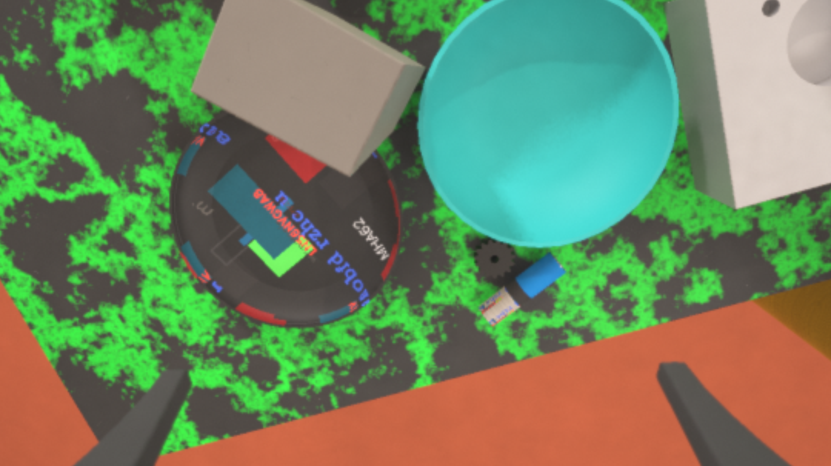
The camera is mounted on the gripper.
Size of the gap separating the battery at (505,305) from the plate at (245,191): 7.0 cm
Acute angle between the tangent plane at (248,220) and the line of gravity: 90 deg
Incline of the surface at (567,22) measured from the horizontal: 43 deg
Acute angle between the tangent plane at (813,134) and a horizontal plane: 0 deg
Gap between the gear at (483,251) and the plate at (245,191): 5.3 cm
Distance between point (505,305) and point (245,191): 20.0 cm
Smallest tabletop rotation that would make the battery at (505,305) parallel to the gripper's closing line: 41 deg
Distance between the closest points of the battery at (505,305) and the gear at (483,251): 0.7 cm
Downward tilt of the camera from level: 73 deg
